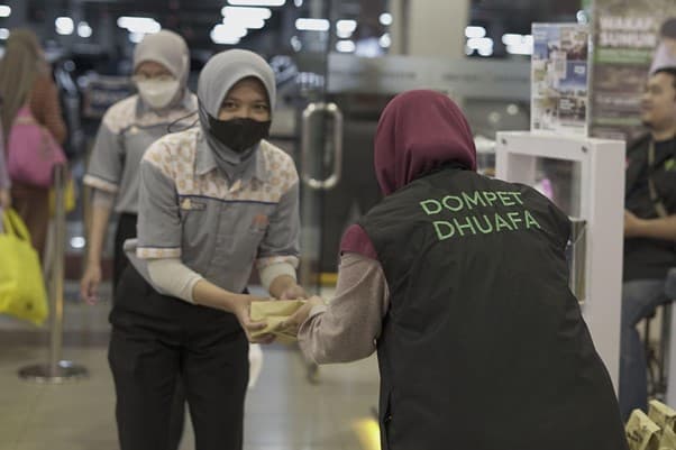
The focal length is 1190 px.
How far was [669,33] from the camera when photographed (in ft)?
22.0

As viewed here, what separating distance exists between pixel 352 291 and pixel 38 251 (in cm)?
472

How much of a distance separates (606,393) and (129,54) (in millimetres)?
6601

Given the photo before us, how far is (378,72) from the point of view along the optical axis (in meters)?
7.55

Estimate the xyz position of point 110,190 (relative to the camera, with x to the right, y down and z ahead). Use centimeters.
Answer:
(-88, -13, 461)

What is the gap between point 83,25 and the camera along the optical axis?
28.4ft

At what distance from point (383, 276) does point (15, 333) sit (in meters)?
5.01

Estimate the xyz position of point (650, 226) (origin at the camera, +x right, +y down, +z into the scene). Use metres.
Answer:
(1.30, 0.00, 4.95)

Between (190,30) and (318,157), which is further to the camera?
(190,30)

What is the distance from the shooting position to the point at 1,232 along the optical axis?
225 inches

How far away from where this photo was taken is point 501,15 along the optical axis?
8.38 metres

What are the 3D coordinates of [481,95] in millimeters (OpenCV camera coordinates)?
(926, -835, 7715)

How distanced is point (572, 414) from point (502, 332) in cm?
22

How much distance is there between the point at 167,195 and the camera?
3205 millimetres

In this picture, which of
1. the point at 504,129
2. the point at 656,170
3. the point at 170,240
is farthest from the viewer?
the point at 504,129

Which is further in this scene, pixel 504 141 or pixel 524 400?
pixel 504 141

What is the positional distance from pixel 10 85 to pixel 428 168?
4.54 metres

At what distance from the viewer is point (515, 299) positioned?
236 centimetres

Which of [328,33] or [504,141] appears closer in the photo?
[504,141]

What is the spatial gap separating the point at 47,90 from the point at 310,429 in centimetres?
254

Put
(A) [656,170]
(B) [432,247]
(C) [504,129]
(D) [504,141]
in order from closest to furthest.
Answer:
1. (B) [432,247]
2. (D) [504,141]
3. (A) [656,170]
4. (C) [504,129]

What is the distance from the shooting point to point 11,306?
5504 mm

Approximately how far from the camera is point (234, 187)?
3.26 m
